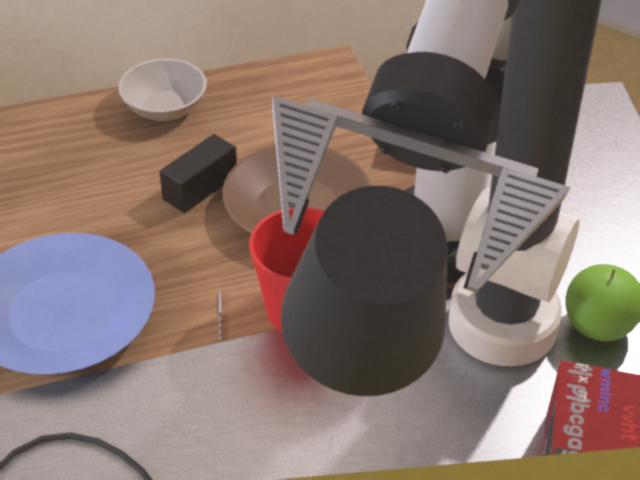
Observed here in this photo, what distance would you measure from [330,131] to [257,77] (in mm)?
676

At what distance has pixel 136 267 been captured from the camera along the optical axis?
3.341 feet

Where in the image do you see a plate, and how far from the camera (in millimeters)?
(70, 302), 1004 millimeters

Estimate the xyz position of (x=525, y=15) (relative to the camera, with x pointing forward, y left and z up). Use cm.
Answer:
(72.5, -13.2, 14.4)

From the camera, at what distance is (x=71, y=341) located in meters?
0.972

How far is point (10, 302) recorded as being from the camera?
1.003m

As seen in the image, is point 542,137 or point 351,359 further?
point 542,137

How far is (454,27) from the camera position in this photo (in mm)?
603

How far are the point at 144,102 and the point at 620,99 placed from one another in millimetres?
516

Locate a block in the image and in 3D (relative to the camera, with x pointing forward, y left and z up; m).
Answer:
[197, 173], at (1.076, 0.117, 0.063)

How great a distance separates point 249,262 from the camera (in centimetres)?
104.7

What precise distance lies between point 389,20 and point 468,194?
25.93 inches

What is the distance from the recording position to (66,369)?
36.70 inches

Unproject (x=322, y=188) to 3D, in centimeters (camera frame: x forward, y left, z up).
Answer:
(111.5, -0.2, 5.1)

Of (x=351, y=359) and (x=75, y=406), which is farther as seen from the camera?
(x=75, y=406)

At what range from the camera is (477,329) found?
0.948 meters

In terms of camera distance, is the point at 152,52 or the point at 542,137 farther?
the point at 152,52

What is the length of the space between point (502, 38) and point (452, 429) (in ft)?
1.032

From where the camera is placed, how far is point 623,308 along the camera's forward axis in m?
0.943
